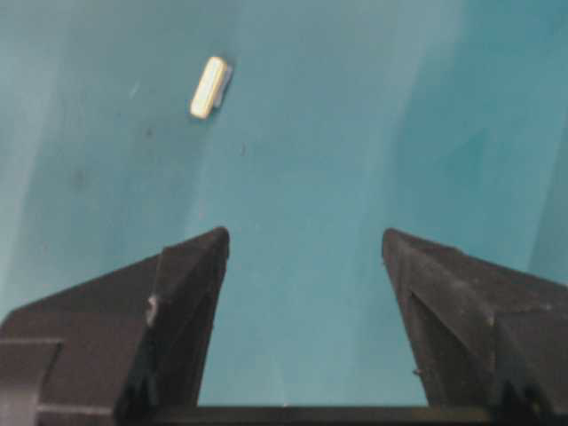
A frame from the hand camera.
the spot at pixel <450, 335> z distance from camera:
121 millimetres.
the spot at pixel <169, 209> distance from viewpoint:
245 millimetres.
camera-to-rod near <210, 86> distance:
241 millimetres.
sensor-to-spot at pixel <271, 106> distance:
250 millimetres.
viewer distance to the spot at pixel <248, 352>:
245 millimetres.
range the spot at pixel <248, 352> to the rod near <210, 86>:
113 millimetres.
